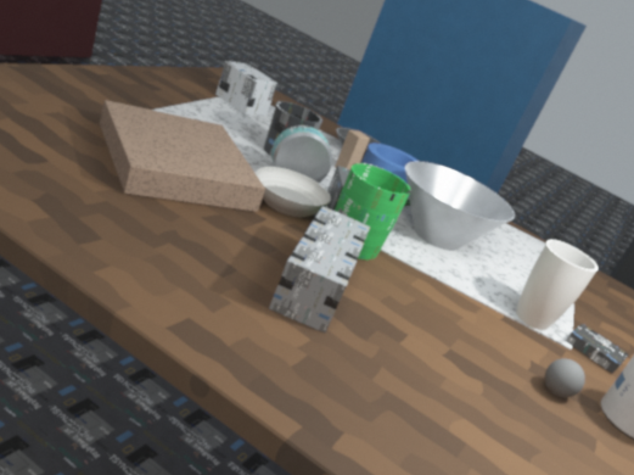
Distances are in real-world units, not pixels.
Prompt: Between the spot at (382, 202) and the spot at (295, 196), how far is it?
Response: 16cm

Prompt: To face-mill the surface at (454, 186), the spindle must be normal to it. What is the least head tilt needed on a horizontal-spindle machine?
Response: 32 degrees

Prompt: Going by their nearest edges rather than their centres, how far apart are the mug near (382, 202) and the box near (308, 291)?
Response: 2cm

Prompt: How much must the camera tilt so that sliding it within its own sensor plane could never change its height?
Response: 66 degrees

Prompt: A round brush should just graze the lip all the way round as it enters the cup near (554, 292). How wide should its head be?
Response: 7cm

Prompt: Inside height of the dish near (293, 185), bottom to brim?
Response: 2cm

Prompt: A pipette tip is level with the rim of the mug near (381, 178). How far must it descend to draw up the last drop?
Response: 9cm

